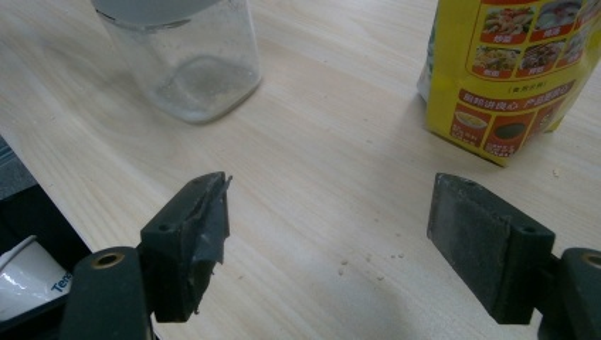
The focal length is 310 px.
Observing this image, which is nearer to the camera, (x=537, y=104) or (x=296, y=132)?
(x=537, y=104)

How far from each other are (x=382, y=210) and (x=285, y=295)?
0.062 meters

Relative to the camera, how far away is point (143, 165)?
0.190 m

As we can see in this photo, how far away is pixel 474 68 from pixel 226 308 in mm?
148

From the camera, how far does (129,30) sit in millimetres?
152

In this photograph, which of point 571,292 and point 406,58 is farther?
point 406,58

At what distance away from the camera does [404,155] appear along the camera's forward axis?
17.4cm

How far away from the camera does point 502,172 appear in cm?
16.2

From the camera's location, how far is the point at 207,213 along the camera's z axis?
80 millimetres

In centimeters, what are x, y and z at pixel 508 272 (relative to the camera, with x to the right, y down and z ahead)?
(4.6, 2.2, 6.6)

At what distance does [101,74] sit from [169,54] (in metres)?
0.130

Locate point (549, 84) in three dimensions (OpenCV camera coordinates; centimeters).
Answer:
(10.4, -3.6, 12.7)

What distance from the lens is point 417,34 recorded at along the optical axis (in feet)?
0.804

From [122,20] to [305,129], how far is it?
111 mm

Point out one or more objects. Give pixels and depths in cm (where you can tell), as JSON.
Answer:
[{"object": "white paper cup", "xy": [29, 284]}, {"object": "pouch", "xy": [512, 72], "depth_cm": 12.3}, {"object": "jug", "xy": [184, 58], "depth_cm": 17.2}]

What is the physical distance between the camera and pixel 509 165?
0.164 meters

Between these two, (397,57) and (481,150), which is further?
(397,57)

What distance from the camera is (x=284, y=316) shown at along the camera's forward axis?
0.130 meters
